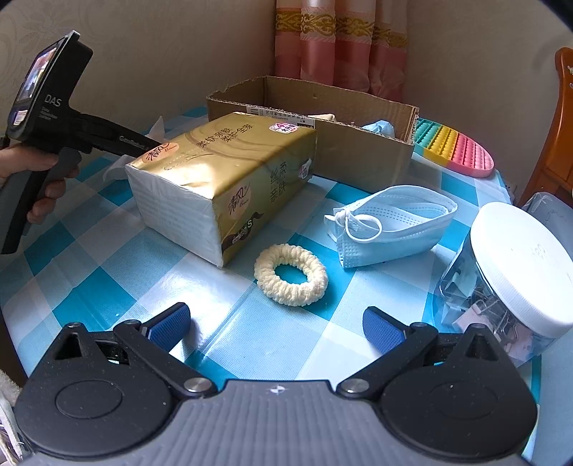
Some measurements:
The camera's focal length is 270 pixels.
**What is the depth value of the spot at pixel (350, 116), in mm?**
The z-distance from the camera to the spot at pixel (350, 116) is 322mm.

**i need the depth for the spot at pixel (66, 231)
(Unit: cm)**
From the viewpoint of this photo, the spot at pixel (66, 231) is 20cm away.

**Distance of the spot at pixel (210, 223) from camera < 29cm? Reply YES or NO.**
YES

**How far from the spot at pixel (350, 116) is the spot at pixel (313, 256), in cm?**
The spot at pixel (350, 116) lies at a distance from the spot at pixel (313, 256) of about 25cm.

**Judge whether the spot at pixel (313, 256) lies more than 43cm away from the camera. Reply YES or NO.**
NO

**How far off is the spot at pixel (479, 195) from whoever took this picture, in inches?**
From the lens, the spot at pixel (479, 195) is about 11in away.

